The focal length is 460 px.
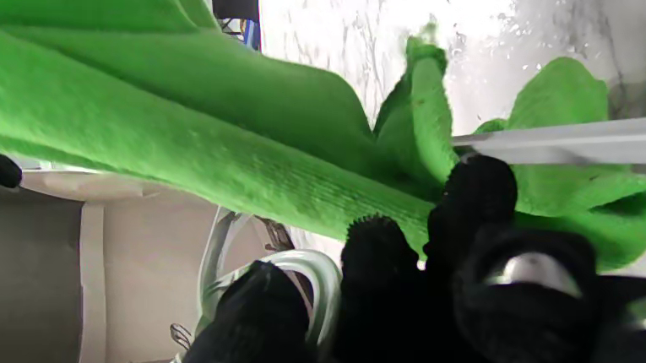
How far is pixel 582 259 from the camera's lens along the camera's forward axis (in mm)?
73

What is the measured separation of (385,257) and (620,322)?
0.059 metres

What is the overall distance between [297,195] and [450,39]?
22.3 cm

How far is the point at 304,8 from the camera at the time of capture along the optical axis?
619mm

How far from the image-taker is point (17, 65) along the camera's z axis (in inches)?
5.52

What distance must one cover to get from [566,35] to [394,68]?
0.628ft

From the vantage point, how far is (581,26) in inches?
8.48

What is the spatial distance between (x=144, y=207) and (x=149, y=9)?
0.761 meters

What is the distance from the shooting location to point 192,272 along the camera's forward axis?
30.03 inches

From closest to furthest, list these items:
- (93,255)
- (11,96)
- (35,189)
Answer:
(11,96) → (93,255) → (35,189)

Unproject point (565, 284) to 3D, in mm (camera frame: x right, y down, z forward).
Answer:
(39, 16, 68)

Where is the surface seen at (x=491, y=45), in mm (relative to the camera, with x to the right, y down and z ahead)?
(105, -85, 280)

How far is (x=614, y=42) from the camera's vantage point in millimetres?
199

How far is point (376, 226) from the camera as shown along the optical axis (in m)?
0.120

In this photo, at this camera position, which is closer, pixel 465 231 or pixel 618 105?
pixel 465 231

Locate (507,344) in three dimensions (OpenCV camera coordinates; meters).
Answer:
(0.030, 0.026, 0.070)

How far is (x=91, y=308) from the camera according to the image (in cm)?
69.6

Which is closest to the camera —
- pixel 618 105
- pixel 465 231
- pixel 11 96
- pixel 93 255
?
pixel 465 231

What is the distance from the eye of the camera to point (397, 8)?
0.389 metres

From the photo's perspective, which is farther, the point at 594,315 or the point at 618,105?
the point at 618,105

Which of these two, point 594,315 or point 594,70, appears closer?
point 594,315

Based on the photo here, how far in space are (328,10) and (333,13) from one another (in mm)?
19

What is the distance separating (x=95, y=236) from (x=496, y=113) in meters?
0.700
